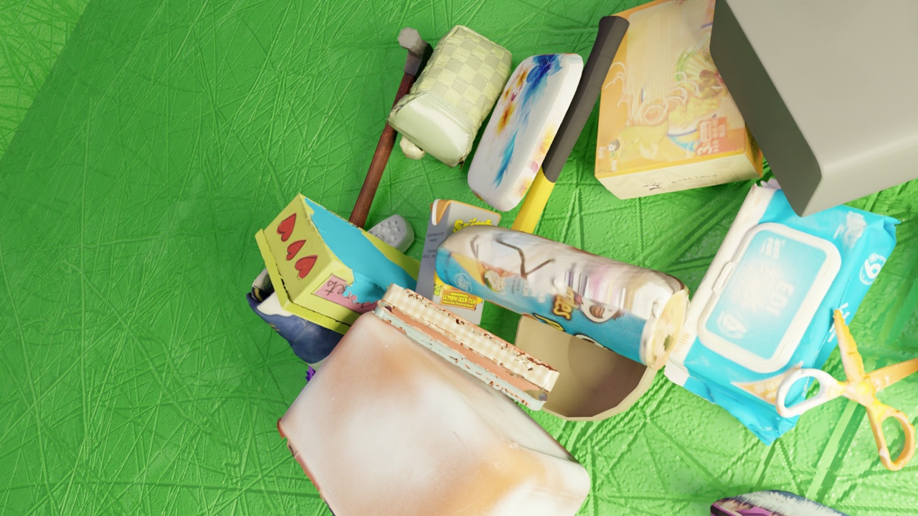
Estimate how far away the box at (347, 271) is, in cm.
74.5
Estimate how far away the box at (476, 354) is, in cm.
62.2
